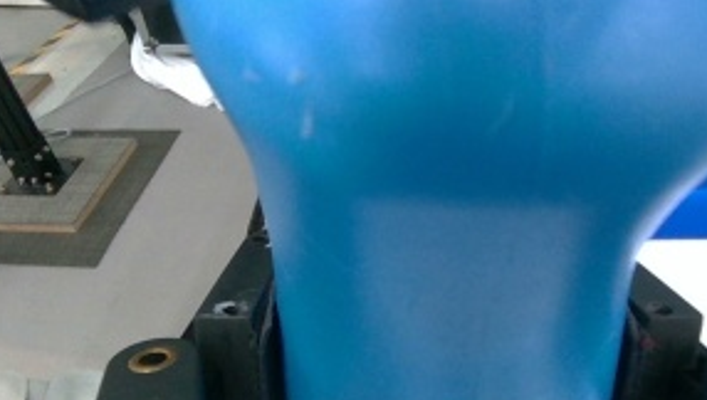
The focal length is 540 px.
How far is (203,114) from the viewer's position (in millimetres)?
1840

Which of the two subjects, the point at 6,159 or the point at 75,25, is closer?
the point at 6,159

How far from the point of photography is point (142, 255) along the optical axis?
4.368ft

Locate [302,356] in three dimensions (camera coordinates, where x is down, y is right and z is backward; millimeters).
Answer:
(21, -7, -70)

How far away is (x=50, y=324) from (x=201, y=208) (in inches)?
17.74

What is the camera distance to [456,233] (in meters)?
0.052

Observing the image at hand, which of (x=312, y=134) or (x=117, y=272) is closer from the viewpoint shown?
(x=312, y=134)

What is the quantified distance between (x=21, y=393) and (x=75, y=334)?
83.2 cm

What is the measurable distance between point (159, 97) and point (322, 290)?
2.047 m

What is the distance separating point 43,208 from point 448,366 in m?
1.652

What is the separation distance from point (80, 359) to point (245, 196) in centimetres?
57.1

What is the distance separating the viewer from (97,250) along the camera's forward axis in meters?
1.355

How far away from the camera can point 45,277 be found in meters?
1.299

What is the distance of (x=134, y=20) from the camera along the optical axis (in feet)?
6.500

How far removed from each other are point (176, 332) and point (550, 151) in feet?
3.919

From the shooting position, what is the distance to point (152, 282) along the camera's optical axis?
4.118 feet

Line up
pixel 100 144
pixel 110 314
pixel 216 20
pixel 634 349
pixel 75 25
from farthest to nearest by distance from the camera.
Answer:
pixel 75 25
pixel 100 144
pixel 110 314
pixel 634 349
pixel 216 20

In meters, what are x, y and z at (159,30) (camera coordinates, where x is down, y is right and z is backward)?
(-0.590, -0.677, -1.942)

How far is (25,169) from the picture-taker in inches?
59.47

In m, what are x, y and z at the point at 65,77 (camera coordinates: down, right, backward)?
(-0.468, -1.106, -2.134)

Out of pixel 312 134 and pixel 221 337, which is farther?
pixel 221 337

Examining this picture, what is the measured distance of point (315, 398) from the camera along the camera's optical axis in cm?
7.2

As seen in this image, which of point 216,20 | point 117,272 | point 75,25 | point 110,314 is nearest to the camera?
point 216,20
